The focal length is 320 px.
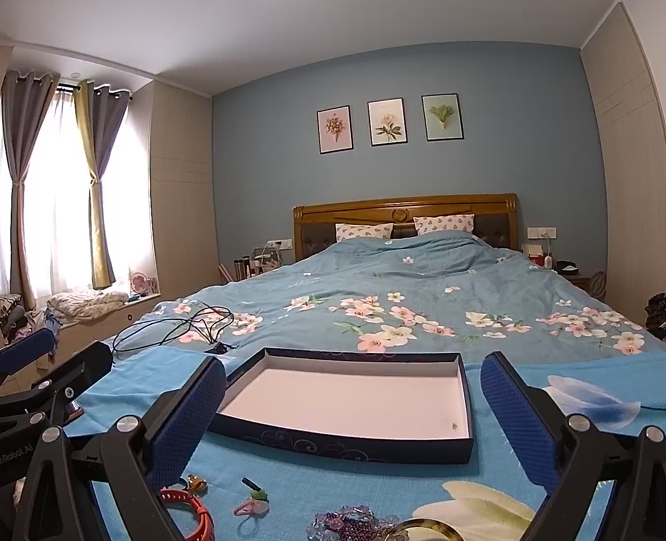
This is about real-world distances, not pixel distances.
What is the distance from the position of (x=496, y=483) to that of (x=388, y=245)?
76.45 inches

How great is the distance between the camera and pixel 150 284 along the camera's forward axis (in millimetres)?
2365

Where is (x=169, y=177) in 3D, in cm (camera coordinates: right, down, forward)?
(-145.3, -81.4, 242.8)

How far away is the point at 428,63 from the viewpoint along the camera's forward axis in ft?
6.917

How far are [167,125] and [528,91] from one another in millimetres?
3085

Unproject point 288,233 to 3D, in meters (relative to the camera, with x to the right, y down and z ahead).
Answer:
(-0.395, -0.329, 2.772)

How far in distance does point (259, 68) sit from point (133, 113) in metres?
1.249

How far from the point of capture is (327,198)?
8.520ft

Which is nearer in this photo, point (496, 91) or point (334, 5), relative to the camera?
point (334, 5)

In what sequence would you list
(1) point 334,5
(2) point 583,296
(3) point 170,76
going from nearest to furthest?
(2) point 583,296 < (1) point 334,5 < (3) point 170,76

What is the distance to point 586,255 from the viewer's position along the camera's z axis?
191.8 cm

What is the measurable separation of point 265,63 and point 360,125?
3.531ft

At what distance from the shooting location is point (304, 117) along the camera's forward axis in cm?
255.2

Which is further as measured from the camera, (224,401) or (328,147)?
(328,147)

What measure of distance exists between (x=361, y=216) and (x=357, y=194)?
0.215 m

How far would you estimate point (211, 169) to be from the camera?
115.42 inches

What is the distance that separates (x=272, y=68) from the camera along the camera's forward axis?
2.472 meters

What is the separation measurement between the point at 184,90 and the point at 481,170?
279.3cm

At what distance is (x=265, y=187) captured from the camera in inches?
109.60

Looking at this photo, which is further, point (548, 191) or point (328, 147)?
point (328, 147)

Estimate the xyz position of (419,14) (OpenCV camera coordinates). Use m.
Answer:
(0.592, -1.868, 1.664)

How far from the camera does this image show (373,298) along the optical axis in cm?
100.3

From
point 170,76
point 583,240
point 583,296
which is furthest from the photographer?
point 170,76
